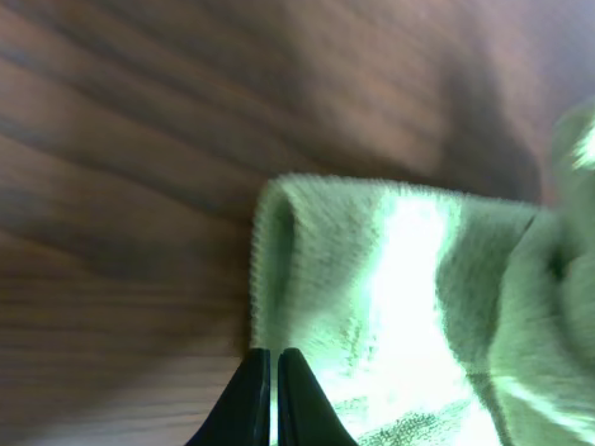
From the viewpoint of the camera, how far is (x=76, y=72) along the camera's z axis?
3.36 inches

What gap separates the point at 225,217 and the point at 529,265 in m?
0.10

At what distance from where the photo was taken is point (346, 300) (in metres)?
0.12

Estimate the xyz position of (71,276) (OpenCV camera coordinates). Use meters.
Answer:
(-0.050, 0.012, 0.088)

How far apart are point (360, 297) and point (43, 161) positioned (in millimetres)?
88

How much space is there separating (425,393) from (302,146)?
0.309ft

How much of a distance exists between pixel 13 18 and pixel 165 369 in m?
0.09

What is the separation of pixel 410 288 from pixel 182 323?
0.07 metres

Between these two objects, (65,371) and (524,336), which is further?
(524,336)

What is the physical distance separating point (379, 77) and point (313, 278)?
0.07m

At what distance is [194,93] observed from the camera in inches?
4.00

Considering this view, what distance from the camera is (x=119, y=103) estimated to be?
9.1 centimetres

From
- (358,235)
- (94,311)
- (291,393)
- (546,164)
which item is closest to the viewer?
(291,393)

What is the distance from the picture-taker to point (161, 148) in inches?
3.84

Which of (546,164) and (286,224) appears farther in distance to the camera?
(546,164)

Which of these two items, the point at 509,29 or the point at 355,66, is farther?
the point at 509,29

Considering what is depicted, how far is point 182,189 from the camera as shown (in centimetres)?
10.1

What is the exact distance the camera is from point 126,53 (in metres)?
0.09

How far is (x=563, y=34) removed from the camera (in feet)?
0.69

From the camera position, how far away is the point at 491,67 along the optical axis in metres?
0.18

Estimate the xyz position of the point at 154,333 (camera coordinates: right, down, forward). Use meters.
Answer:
(-0.036, 0.028, 0.100)

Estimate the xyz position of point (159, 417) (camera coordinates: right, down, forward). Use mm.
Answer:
(-35, 50, 102)

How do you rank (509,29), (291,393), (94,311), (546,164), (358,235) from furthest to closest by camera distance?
(546,164), (509,29), (358,235), (94,311), (291,393)
